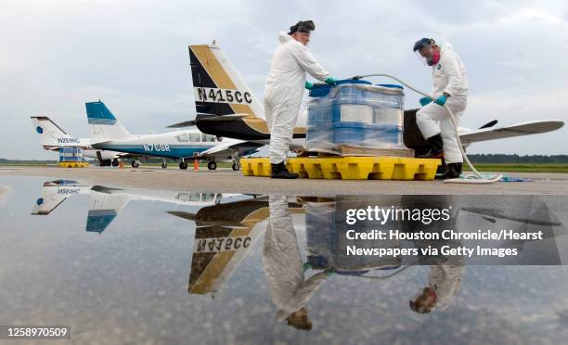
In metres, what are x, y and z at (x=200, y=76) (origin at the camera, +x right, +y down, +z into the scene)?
(-2.52, -2.89, 12.34)

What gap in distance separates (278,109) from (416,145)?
11.6 feet

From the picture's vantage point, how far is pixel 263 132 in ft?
39.7

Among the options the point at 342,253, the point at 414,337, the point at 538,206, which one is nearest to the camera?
the point at 414,337

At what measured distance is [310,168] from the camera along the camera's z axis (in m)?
6.47

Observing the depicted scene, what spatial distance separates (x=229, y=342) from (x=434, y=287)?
20.6 inches

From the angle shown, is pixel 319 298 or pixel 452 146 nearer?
pixel 319 298

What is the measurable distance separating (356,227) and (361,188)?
2359mm

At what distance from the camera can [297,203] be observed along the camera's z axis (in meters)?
2.69

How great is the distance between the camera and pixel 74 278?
103 centimetres

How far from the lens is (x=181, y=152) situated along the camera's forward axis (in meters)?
25.2

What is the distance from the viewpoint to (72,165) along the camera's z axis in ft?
105

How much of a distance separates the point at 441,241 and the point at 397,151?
507cm

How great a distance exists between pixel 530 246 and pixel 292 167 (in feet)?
17.6

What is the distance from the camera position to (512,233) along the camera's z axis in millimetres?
1667

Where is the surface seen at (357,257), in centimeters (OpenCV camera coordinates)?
(23, 26, 126)

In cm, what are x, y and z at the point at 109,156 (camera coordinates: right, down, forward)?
(-1488, -139, 3512)

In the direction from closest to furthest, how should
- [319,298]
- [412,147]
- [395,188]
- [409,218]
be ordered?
[319,298]
[409,218]
[395,188]
[412,147]

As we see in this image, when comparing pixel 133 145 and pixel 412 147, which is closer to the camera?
pixel 412 147

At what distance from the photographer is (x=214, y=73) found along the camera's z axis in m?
12.4

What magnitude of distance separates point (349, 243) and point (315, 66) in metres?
4.65

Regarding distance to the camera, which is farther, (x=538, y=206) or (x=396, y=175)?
(x=396, y=175)

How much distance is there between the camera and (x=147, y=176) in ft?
23.9
